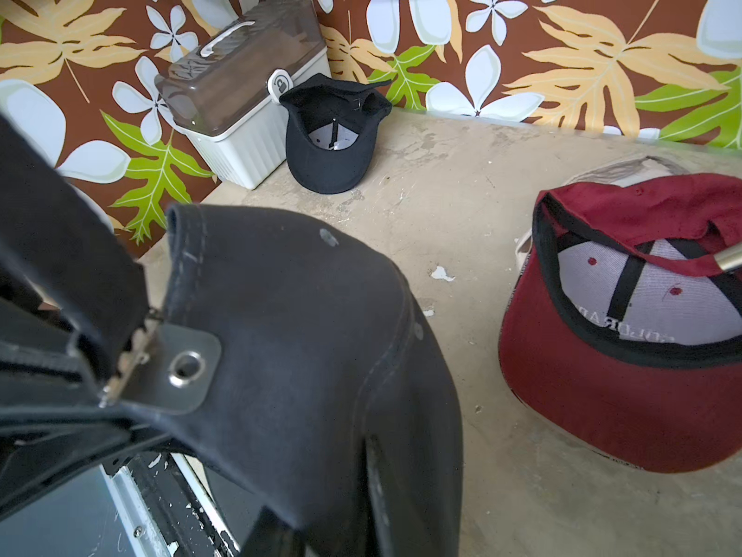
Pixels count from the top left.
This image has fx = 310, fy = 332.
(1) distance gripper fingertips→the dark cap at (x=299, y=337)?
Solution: 39 millimetres
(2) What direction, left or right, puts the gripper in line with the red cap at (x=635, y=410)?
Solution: Right
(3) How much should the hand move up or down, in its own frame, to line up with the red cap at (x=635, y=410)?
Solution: Down by 114 millimetres
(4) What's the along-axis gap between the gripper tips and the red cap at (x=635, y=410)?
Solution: 121 millimetres
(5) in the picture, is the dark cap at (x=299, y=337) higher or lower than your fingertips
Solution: Higher
